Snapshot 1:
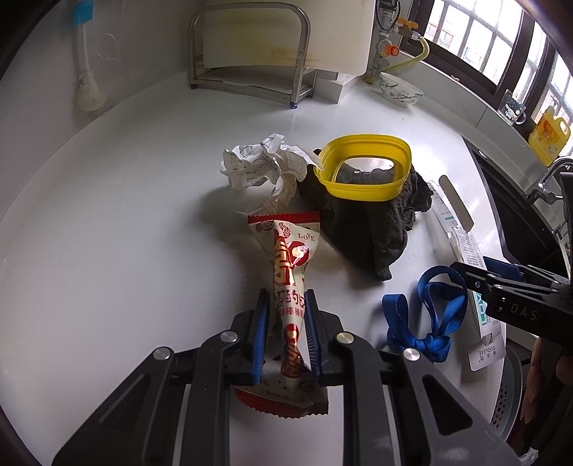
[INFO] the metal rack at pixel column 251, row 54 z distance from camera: 24.1 cm
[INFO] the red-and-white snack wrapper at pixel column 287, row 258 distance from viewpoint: 11.1 cm
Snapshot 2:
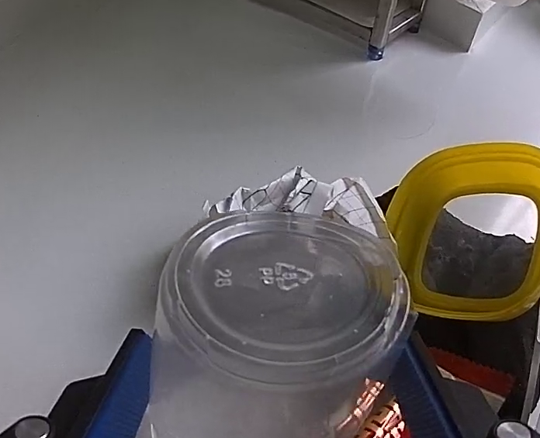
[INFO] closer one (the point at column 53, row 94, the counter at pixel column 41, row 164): The counter at pixel column 41, row 164
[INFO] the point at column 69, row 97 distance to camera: 26.8 cm
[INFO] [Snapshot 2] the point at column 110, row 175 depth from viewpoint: 23.1 cm
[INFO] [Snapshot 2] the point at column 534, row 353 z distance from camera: 13.3 cm
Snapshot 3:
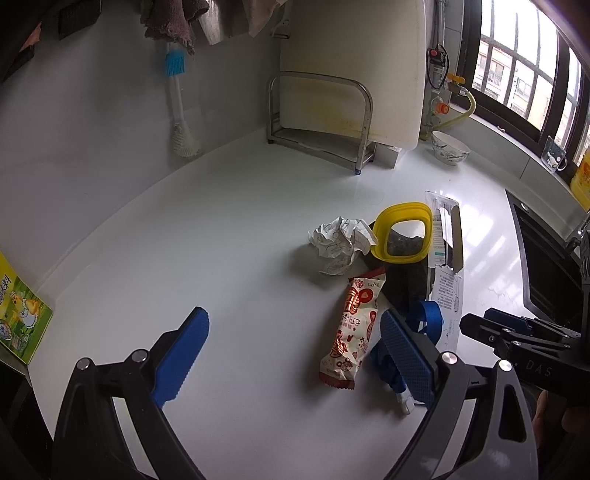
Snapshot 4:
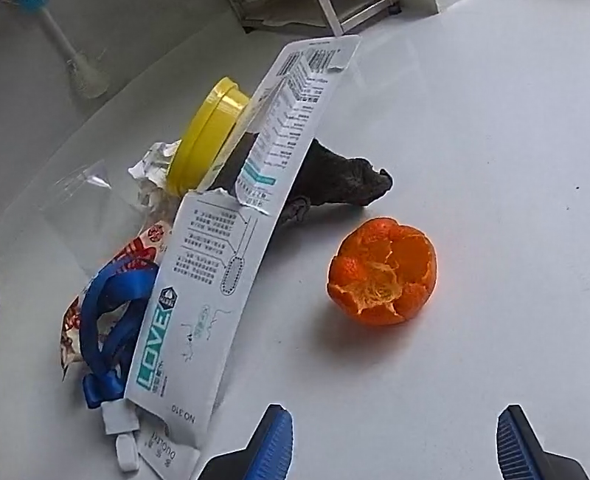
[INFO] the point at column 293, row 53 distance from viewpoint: 23.7 cm
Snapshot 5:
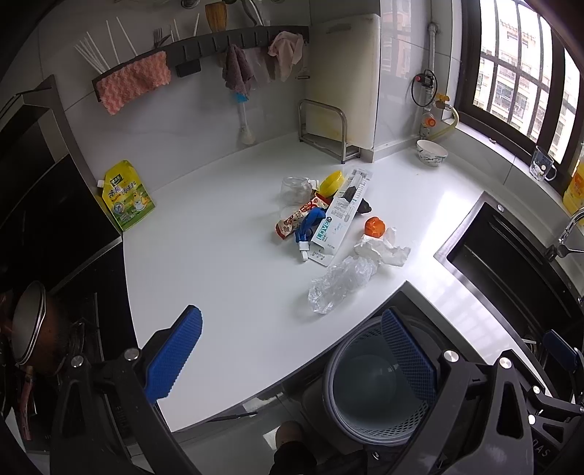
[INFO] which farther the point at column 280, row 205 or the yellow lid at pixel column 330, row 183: The point at column 280, row 205
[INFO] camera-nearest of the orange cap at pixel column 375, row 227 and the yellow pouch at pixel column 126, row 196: The orange cap
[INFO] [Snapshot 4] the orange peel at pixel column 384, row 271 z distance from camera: 17.8 cm
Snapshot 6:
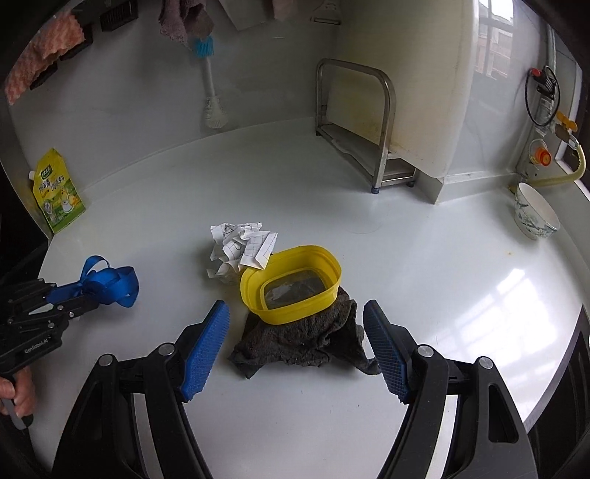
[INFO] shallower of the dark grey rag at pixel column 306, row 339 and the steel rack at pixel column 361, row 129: The dark grey rag
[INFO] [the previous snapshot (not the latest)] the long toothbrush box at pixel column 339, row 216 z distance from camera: 42.5 cm
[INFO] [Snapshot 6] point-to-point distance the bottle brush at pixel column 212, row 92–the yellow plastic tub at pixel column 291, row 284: 35.3 cm
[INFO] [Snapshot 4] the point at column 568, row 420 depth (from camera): 12.9 cm
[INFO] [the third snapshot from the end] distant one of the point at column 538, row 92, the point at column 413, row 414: The point at column 538, row 92
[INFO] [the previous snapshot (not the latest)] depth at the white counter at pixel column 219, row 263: 42.2 cm
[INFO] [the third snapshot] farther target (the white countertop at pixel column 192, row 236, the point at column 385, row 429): The white countertop at pixel column 192, row 236
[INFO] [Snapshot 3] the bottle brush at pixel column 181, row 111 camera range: 26.7 cm
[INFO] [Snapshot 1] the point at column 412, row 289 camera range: 15.2 cm
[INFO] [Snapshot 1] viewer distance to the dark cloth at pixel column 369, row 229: 14.4 cm
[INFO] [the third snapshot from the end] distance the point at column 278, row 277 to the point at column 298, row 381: 6.3 cm
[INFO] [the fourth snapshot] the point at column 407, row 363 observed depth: 17.5 cm
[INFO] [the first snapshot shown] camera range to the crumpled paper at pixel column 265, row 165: 13.7 cm
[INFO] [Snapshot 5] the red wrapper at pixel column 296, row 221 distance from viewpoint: 42.8 cm
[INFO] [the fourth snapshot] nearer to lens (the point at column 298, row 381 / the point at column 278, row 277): The point at column 298, row 381
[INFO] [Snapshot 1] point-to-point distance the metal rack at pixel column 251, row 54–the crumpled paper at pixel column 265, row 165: 25.9 cm
